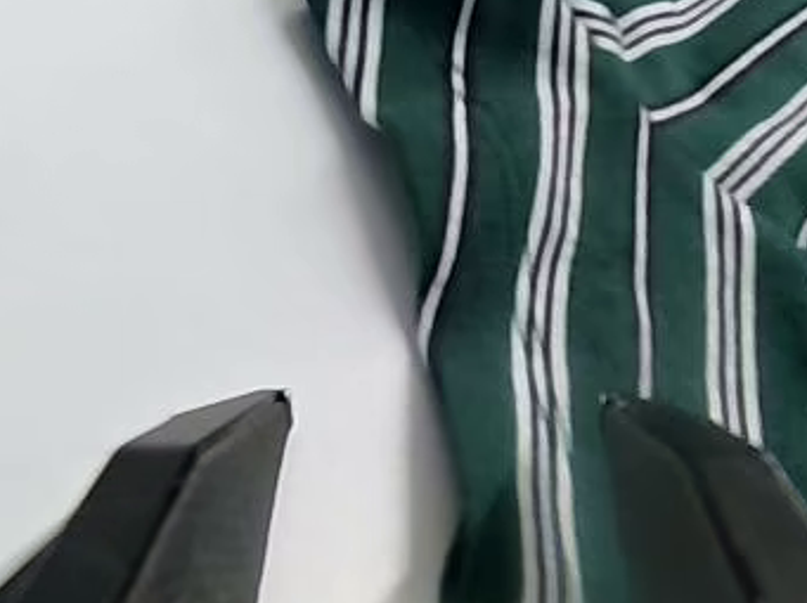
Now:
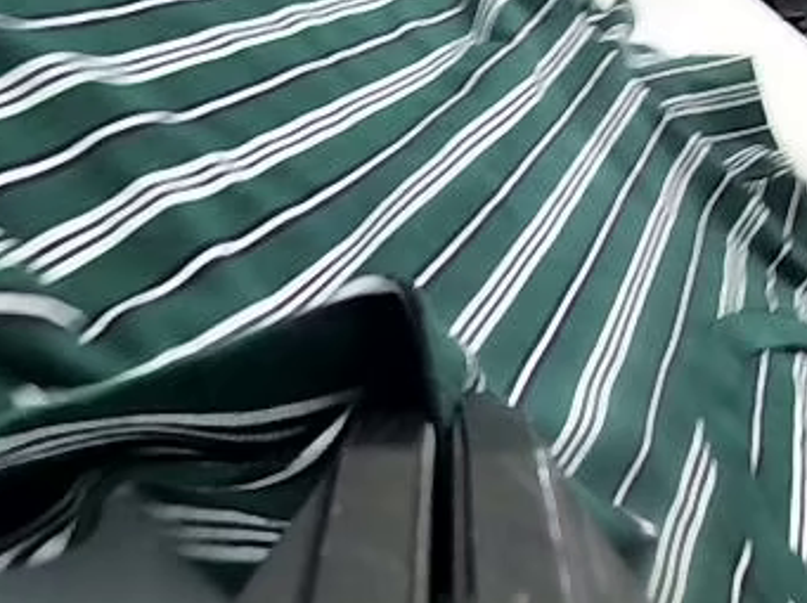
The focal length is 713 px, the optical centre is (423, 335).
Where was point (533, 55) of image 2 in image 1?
out of view
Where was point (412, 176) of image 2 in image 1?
out of view
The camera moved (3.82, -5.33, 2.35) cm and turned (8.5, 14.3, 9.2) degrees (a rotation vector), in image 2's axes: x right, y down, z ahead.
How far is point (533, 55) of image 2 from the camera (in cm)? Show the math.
In image 1: out of view, so can't triangulate
Estimated depth: about 33.8 cm
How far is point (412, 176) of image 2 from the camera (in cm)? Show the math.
In image 1: out of view, so can't triangulate
Estimated depth: about 22.6 cm
